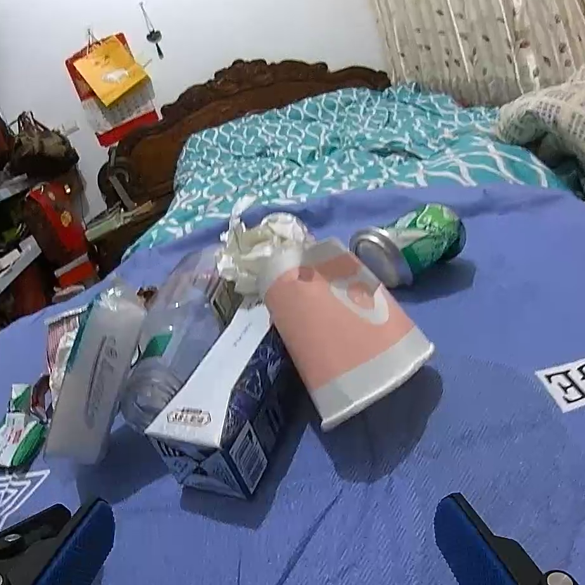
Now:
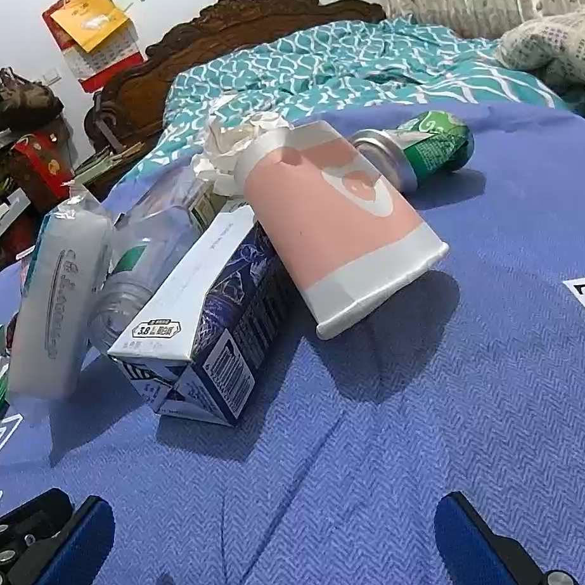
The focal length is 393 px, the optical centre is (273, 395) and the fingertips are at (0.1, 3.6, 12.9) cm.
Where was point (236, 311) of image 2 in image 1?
[255, 405]
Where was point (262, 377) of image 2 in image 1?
[273, 458]
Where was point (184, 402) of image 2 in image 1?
[207, 477]
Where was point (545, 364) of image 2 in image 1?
[512, 447]
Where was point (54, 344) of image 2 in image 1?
[92, 416]
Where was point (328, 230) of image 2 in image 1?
[333, 339]
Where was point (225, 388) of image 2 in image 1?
[245, 469]
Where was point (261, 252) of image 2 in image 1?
[276, 352]
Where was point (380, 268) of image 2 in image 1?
[375, 372]
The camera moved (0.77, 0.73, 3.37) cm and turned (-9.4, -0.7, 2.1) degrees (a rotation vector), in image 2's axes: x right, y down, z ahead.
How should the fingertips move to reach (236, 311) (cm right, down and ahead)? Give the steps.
Match in image 1: (255, 405)
Lens distortion: small
Without the rotation = (255, 405) rotated by (9.4, 0.7, -2.1) degrees = (259, 341)
Shift in y = 341 - 311 = 30 px
Pixels from centre = 341 - 395 = -54 px
Depth = (focal length × move down - pixels from centre × move ahead) / shift = (393 × 0.73 - (-54) × 3.37) / 30 = (286.89 - (-181.98)) / 30 = 468.87 / 30 = 15.6 cm
Right of the camera = (x - centre x) × depth / focal length = (236 - 273) × 15.6 / 393 = -1.5 cm
Down from the camera = (y - centre y) × depth / focal length = (311 - 395) × 15.6 / 393 = -3.3 cm
From the fingertips = (right, down, depth) - fingertips = (-1.5, -3.3, 15.6) - (0.1, 3.6, 12.9) = (-1.6, -6.9, 2.7) cm
Between the fingers? no
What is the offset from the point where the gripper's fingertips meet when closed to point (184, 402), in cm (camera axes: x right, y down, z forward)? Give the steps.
Match in image 1: (207, 477)
Lens distortion: small
Without the rotation = (207, 477) rotated by (9.4, 0.7, -2.1) degrees = (215, 414)
Shift in x = 215 - 184 = 31 px
Pixels from centre = 215 - 273 = -58 px
Depth = (focal length × move right - pixels from centre × move ahead) / shift = (393 × 0.77 - (-58) × 3.37) / 31 = (302.61 - (-195.46)) / 31 = 498.07 / 31 = 16.1 cm
Right of the camera = (x - centre x) × depth / focal length = (184 - 273) × 16.1 / 393 = -3.6 cm
Down from the camera = (y - centre y) × depth / focal length = (402 - 395) × 16.1 / 393 = 0.3 cm
From the fingertips = (right, down, depth) - fingertips = (-3.6, 0.3, 16.1) - (0.1, 3.6, 12.9) = (-3.7, -3.3, 3.2) cm
Between the fingers? no
